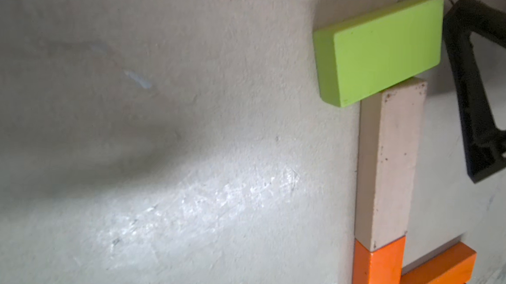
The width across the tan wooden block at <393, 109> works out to 3.1cm.
